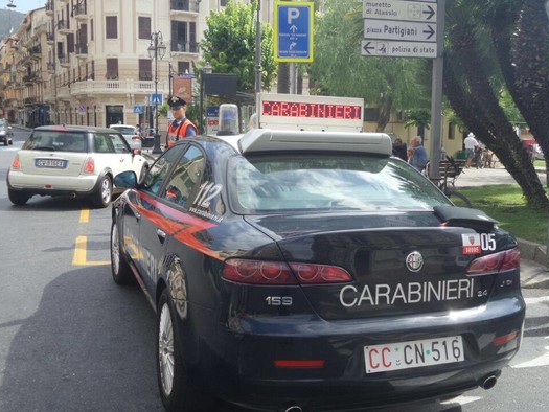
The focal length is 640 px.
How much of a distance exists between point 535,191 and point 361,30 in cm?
442

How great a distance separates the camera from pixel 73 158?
37.5 ft

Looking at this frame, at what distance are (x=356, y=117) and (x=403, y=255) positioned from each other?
107 inches

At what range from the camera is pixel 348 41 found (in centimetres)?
1173

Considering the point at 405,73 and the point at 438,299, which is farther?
the point at 405,73

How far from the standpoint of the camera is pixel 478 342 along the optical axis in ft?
10.1

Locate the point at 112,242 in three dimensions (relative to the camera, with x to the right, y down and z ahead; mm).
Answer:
(-1621, 361, 6494)

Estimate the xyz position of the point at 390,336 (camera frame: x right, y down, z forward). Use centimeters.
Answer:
(53, 59, 289)

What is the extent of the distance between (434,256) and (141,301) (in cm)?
337

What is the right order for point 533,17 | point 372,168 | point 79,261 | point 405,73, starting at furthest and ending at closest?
point 405,73 > point 533,17 > point 79,261 > point 372,168

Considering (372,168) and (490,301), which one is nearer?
(490,301)

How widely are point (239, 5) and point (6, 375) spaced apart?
3467 centimetres

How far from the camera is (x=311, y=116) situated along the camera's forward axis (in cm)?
527

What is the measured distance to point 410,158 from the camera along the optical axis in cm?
1644

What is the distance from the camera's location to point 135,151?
12.8 m

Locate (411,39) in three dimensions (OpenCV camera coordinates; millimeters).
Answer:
(1792, -2182, 8313)

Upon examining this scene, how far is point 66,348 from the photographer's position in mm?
4548

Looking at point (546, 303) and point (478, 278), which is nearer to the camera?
point (478, 278)

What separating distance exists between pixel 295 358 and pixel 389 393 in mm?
480

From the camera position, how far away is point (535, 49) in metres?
10.5

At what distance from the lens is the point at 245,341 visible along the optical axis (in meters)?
2.83

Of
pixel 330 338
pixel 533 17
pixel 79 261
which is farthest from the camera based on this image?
pixel 533 17

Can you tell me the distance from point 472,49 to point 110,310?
8.80 meters
